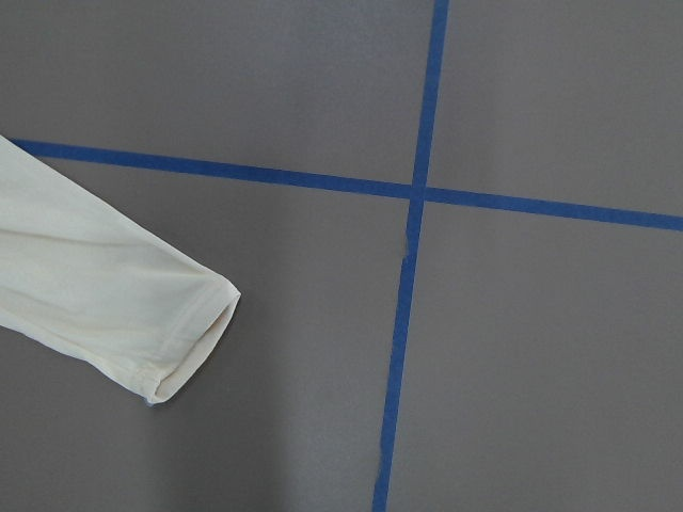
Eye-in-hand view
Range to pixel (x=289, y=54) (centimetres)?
33.7 cm
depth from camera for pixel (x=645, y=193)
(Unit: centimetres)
34.5 cm
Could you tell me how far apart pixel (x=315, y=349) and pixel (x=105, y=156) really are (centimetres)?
19.6 cm
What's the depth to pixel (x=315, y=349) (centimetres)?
34.4 cm
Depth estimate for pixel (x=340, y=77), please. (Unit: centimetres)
33.8 cm
